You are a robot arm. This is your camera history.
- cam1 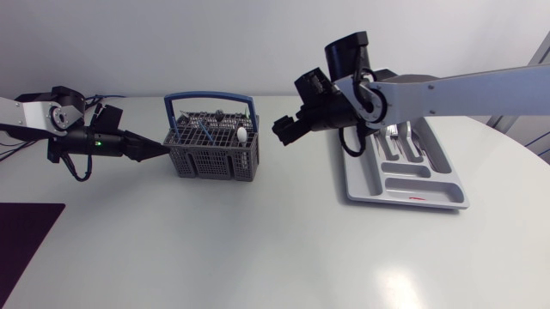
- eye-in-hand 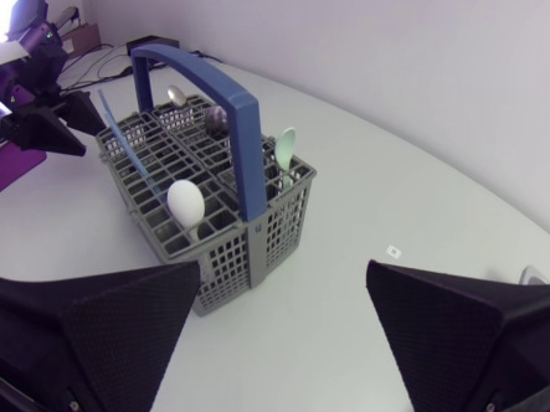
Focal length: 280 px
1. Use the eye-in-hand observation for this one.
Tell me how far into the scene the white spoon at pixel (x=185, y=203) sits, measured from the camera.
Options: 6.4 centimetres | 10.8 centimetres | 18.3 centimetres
18.3 centimetres
